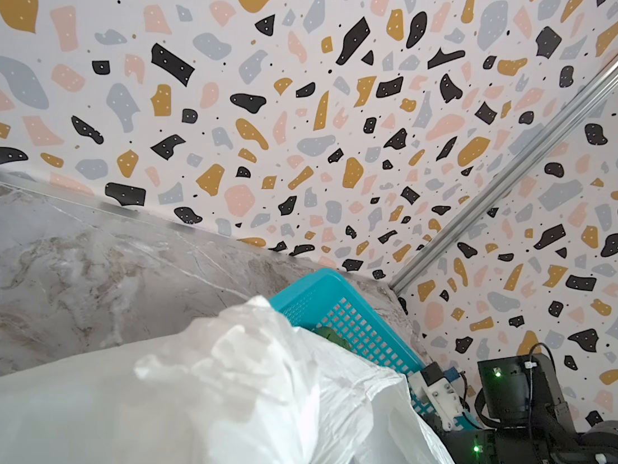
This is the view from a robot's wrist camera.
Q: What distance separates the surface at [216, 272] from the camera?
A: The camera sees the surface at [216, 272] at a depth of 0.568 meters.
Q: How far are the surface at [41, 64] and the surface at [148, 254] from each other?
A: The direct distance between the surface at [41, 64] and the surface at [148, 254] works out to 0.231 meters.
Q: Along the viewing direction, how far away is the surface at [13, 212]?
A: As far as I can tell, the surface at [13, 212] is 0.424 meters from the camera.
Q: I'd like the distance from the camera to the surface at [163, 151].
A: The distance from the camera to the surface at [163, 151] is 0.543 meters.
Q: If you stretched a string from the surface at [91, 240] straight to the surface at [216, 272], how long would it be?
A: Between the surface at [91, 240] and the surface at [216, 272], the distance is 0.176 meters.
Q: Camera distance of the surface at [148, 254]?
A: As far as I can tell, the surface at [148, 254] is 0.505 meters from the camera.
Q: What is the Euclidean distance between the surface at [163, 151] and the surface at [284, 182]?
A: Straight-line distance, the surface at [163, 151] to the surface at [284, 182]: 0.202 meters.
